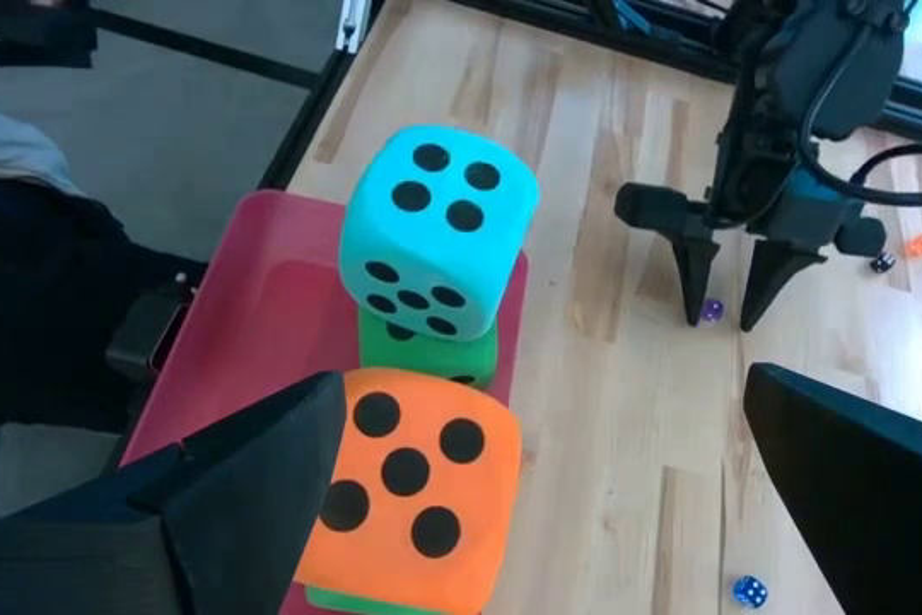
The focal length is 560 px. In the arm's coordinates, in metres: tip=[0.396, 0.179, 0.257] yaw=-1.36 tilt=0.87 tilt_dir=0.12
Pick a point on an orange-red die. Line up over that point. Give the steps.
Orange-red die: pixel (410, 489)
Spot straight below the gripper: (503, 497)
Offset right in the image ≈ -0.033 m
Offset up in the image ≈ 0.001 m
Image right, in the arm's axes = (cos(yaw), sin(yaw)) = (cos(-1.36), sin(-1.36)) = (0.209, -0.978)
Image up, in the arm's axes = (-sin(yaw), cos(yaw)) = (0.978, 0.209)
Move = offset right × image right + offset up × image up = -0.033 × (0.209, -0.978) + 0.001 × (0.978, 0.209) = (-0.006, 0.032) m
Target = tip + move = (0.396, 0.179) + (-0.006, 0.032) = (0.390, 0.211) m
Distance to move = √((-0.006)² + 0.032²) = 0.033 m
Lined up to begin with (within 0.02 m)? 0.033 ≥ 0.02, so no
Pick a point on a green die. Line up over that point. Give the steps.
Green die: pixel (427, 356)
Spot straight below the gripper: (503, 497)
Offset right in the image ≈ -0.034 m
Offset up in the image ≈ 0.086 m
Image right, in the arm's axes = (cos(yaw), sin(yaw)) = (cos(-1.36), sin(-1.36)) = (0.209, -0.978)
Image up, in the arm's axes = (-sin(yaw), cos(yaw)) = (0.978, 0.209)
Move = offset right × image right + offset up × image up = -0.034 × (0.209, -0.978) + 0.086 × (0.978, 0.209) = (0.077, 0.051) m
Target = tip + move = (0.396, 0.179) + (0.077, 0.051) = (0.473, 0.230) m
Distance to move = √(0.077² + 0.051²) = 0.092 m
Lined up to begin with (within 0.02 m)? 0.092 ≥ 0.02, so no
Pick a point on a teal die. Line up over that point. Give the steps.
Teal die: pixel (436, 222)
Spot straight below the gripper: (503, 497)
Offset right in the image ≈ -0.032 m
Offset up in the image ≈ 0.114 m
Image right, in the arm's axes = (cos(yaw), sin(yaw)) = (cos(-1.36), sin(-1.36)) = (0.209, -0.978)
Image up, in the arm's axes = (-sin(yaw), cos(yaw)) = (0.978, 0.209)
Move = offset right × image right + offset up × image up = -0.032 × (0.209, -0.978) + 0.114 × (0.978, 0.209) = (0.105, 0.055) m
Target = tip + move = (0.396, 0.179) + (0.105, 0.055) = (0.501, 0.234) m
Distance to move = √(0.105² + 0.055²) = 0.119 m
Lined up to begin with (within 0.02 m)? 0.119 ≥ 0.02, so no
